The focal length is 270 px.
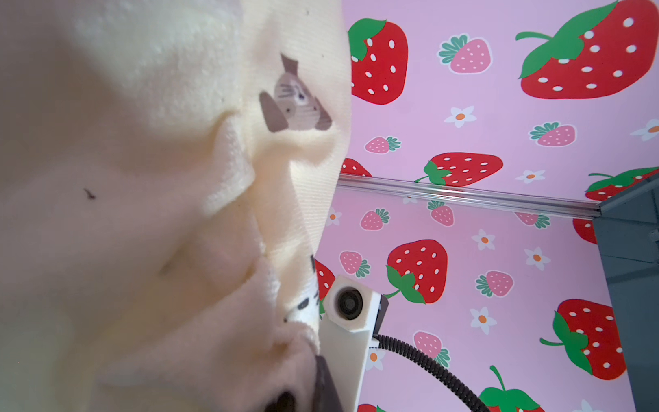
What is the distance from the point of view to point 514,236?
2.656 feet

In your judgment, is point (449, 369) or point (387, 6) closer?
point (387, 6)

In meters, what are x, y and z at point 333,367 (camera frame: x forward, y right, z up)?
(0.156, 0.002, -0.087)

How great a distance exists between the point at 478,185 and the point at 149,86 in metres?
0.89

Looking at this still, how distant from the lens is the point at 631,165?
66.6cm

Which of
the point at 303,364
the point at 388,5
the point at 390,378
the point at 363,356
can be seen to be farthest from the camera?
the point at 390,378

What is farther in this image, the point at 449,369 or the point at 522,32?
the point at 449,369

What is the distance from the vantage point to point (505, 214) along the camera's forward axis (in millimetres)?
835

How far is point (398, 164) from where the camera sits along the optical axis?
0.80m

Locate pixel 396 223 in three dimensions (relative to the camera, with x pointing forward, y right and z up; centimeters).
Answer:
(84.1, 19.8, -5.1)

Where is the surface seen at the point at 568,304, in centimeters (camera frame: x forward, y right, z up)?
(73.6, 59.9, -23.1)

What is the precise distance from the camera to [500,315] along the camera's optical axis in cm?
73.2

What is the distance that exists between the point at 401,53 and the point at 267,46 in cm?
49.4

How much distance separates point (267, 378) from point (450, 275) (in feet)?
2.60

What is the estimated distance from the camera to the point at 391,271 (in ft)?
2.58

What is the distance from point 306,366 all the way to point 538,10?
22.16 inches

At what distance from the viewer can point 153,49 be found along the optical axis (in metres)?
0.06

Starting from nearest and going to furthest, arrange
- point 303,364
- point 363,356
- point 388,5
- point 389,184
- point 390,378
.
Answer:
point 303,364 → point 363,356 → point 388,5 → point 390,378 → point 389,184

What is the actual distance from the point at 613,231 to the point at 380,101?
0.73 metres

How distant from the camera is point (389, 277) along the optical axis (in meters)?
0.78

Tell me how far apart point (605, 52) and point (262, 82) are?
2.006 feet

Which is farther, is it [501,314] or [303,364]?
[501,314]

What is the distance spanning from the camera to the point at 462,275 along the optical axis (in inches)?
30.44
